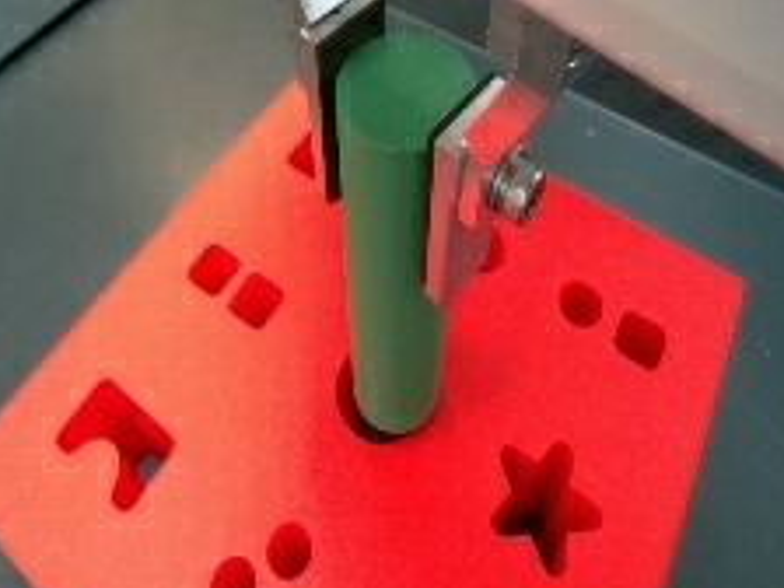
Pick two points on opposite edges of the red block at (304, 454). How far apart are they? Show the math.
Physical size ≈ 23.8 cm
Edges: (44, 365), (666, 578)
Size in the image = sqrt((666 - 44)^2 + (578 - 365)^2) = 657 px
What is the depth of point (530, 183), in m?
0.107
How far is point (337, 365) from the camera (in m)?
0.215
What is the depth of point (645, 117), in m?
0.340
